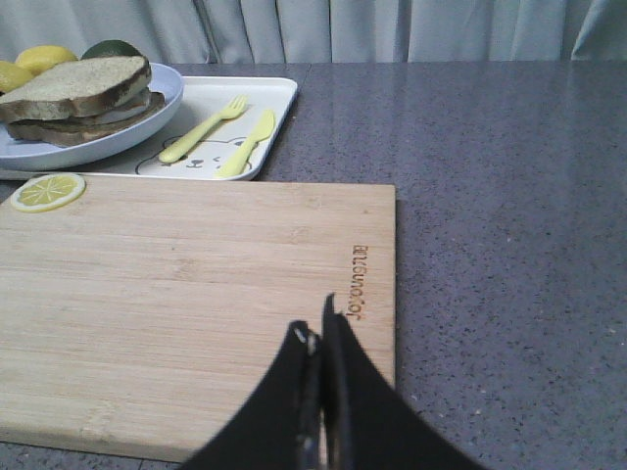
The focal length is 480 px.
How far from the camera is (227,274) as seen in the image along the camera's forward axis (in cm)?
32.3

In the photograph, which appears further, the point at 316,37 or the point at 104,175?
the point at 316,37

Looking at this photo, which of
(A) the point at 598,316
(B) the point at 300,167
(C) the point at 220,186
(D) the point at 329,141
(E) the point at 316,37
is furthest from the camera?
(E) the point at 316,37

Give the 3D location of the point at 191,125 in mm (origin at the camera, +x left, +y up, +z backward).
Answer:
(136, 112, -555)

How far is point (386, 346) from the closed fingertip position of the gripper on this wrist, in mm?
161

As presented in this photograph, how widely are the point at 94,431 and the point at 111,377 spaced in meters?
0.030

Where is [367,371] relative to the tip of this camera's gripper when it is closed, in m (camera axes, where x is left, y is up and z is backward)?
(-0.007, 0.005, 0.030)

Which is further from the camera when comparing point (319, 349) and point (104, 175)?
point (104, 175)

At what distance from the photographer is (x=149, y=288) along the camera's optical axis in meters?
0.317

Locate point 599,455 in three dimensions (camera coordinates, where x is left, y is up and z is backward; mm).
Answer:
(-137, -110, -230)

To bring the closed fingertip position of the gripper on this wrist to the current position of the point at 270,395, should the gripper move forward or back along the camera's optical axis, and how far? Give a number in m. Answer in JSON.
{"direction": "back", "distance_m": 0.036}

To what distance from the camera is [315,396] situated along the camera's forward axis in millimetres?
87

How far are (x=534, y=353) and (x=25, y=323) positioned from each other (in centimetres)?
30.3

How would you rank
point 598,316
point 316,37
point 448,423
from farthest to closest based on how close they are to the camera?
point 316,37 > point 598,316 > point 448,423

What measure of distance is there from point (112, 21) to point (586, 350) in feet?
2.476

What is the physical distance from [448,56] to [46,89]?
52.1 cm

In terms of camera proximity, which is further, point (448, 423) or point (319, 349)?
point (448, 423)

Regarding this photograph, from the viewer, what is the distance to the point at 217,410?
0.796 feet

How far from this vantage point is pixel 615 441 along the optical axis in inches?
9.28

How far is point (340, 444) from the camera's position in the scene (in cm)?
6.8

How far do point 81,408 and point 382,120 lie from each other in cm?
41.8

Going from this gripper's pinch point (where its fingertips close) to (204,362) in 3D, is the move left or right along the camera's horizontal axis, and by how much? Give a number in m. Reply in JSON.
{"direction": "left", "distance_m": 0.061}

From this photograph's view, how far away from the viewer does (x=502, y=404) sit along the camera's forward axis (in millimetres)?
255

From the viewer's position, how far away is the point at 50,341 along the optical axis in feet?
0.933

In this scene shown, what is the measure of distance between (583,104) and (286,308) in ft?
1.515

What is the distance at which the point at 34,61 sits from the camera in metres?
0.612

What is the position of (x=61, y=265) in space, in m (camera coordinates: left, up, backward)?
(0.174, -0.029, -0.340)
